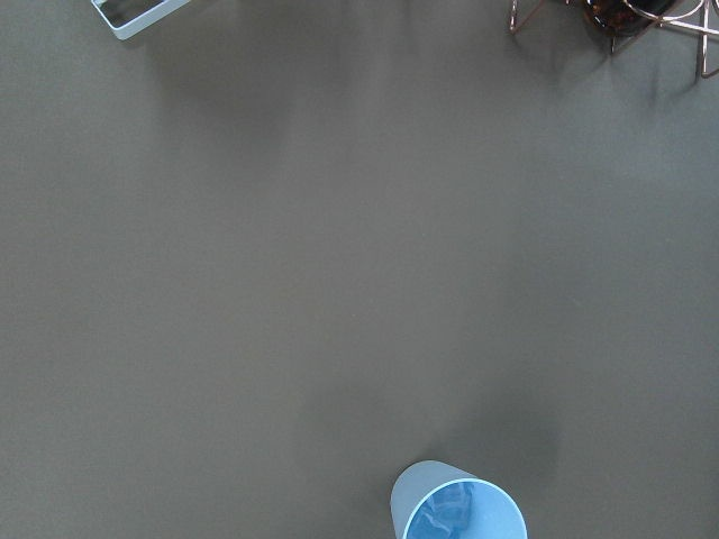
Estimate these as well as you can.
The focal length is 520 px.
Input: Range to the cup at pixel <460, 517>?
Output: 14.5 inches.
Input: Range to the spot at <267, 75>?
Output: 15.5 inches.
Input: Range to the spot at <484, 18>?
Output: 16.8 inches.
Input: Range to the spot at <415, 370>?
Output: 15.4 inches.
Input: Range to the spot at <2, 322>?
Output: 13.9 inches.
